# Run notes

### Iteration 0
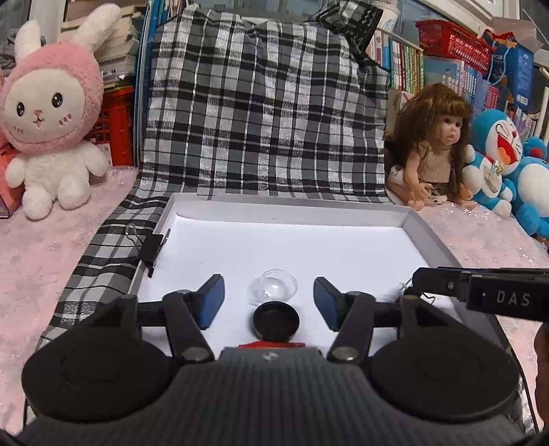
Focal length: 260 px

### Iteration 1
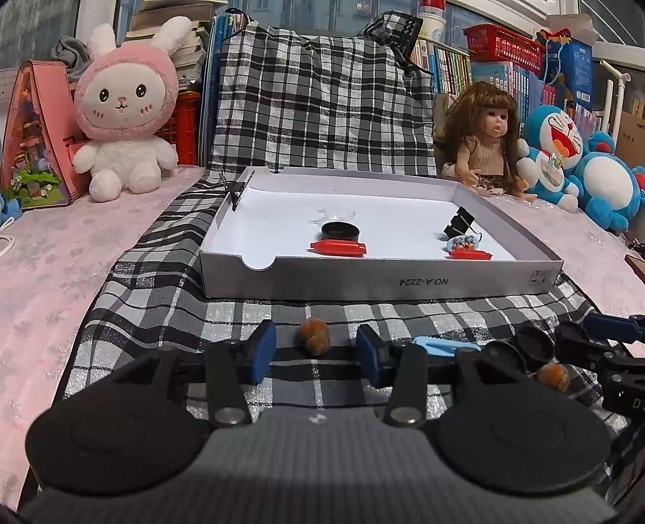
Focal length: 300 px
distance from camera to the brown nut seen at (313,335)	15.4cm.
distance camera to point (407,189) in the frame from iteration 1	39.5cm.
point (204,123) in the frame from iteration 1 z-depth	47.1cm.
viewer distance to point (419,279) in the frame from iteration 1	19.4cm.
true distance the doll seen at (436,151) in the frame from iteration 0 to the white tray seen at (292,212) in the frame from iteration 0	31.6cm.
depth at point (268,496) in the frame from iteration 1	3.8cm.
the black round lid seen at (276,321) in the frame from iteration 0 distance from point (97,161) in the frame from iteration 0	33.1cm.
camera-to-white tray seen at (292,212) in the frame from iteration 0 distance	28.9cm.
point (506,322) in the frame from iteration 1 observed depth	18.3cm.
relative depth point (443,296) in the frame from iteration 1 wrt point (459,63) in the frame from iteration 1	-32.9cm.
